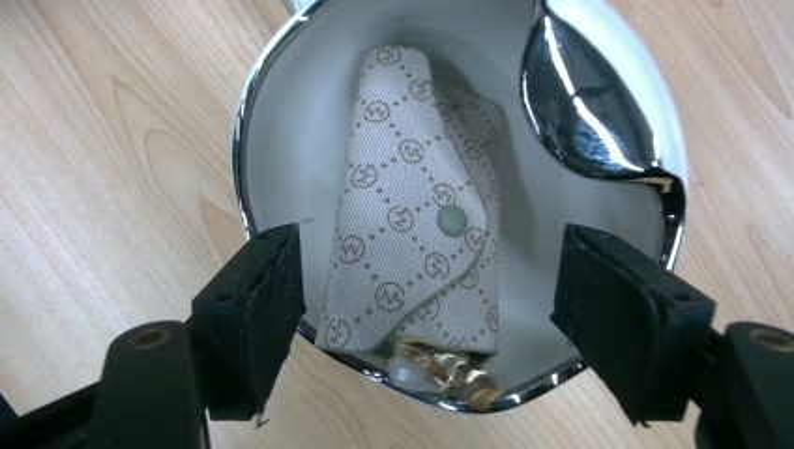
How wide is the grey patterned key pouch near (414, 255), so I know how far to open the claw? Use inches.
2

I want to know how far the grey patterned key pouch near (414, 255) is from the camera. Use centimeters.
13

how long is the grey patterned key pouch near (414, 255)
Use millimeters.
95

